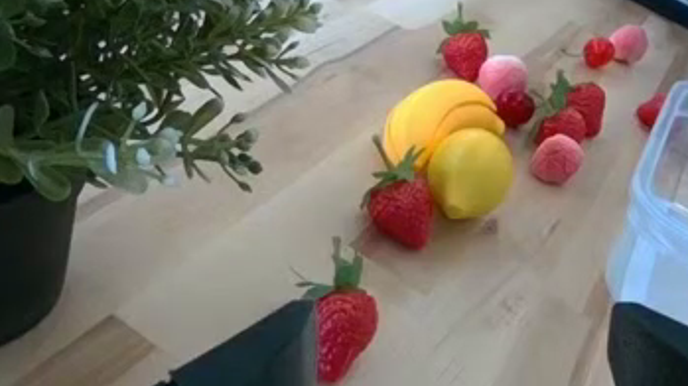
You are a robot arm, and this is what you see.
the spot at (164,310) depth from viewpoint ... 9.2 inches
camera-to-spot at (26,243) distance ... 8.2 inches
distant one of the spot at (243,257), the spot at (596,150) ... the spot at (596,150)
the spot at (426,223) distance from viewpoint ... 11.2 inches
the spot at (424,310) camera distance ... 9.9 inches
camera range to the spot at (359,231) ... 10.9 inches
